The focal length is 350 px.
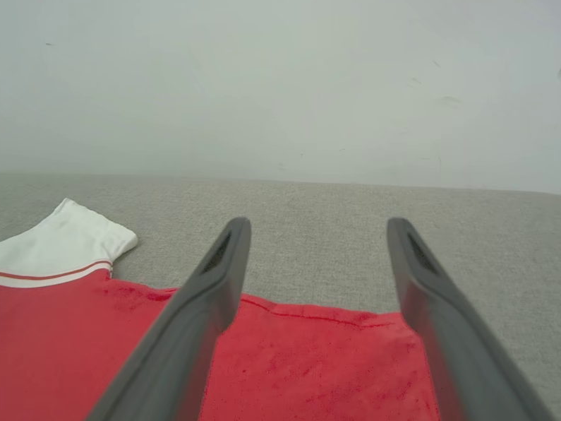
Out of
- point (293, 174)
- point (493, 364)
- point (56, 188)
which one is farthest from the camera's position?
point (293, 174)

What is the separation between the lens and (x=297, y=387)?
0.693 ft

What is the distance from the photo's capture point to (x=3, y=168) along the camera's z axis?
0.774 metres

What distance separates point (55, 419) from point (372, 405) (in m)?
0.187

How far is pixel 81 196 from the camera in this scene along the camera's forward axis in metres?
0.455

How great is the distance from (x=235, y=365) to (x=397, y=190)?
0.951 ft

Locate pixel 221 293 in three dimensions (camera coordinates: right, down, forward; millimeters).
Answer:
(-14, 19, 83)

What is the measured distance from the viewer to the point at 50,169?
2.440 ft

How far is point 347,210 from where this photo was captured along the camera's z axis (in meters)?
0.377

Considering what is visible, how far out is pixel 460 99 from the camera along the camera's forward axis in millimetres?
493

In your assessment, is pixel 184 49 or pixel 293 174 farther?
pixel 293 174

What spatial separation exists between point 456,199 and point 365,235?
5.51 inches

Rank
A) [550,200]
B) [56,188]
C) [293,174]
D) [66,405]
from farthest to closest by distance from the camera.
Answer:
[293,174]
[56,188]
[550,200]
[66,405]

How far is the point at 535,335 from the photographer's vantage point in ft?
0.741

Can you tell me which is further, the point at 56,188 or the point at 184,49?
the point at 184,49

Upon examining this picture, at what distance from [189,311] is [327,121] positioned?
0.520 meters

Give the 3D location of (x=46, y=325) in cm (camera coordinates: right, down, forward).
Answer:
(-17.6, 8.6, 27.2)

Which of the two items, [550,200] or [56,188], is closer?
[550,200]

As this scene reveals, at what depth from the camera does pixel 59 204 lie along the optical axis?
1.375ft

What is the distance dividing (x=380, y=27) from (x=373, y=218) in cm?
29.3

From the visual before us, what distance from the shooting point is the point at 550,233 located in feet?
1.052

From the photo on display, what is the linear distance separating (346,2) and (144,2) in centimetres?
30.1

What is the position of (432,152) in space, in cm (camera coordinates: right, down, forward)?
(25.1, -9.5, 54.5)
